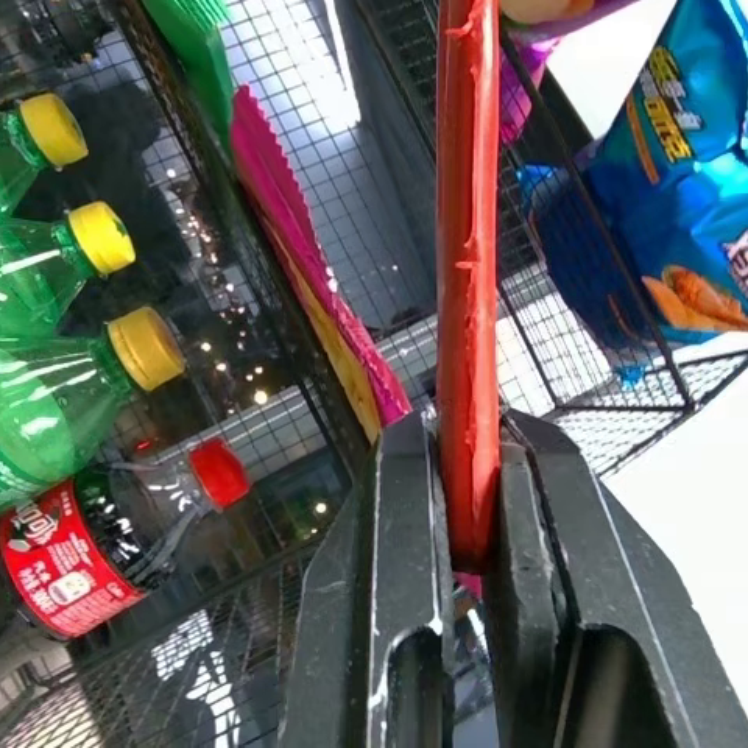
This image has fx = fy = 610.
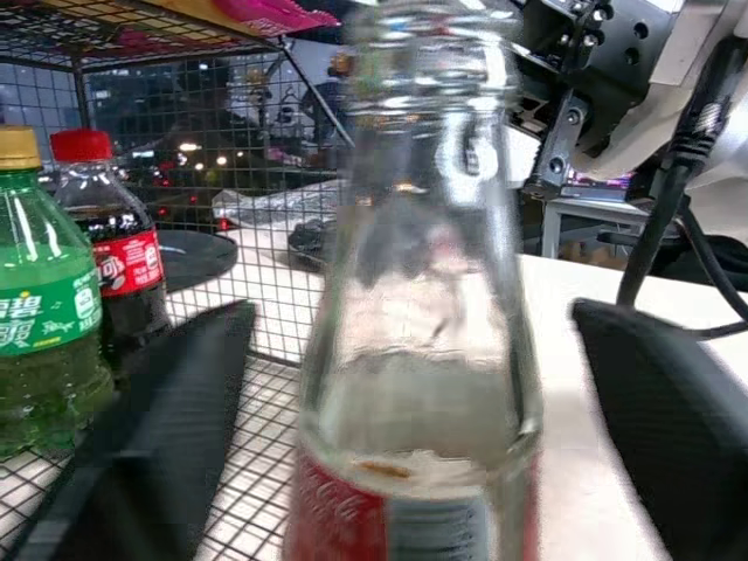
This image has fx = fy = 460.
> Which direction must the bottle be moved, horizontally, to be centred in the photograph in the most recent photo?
right
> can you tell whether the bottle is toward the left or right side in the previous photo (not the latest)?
left
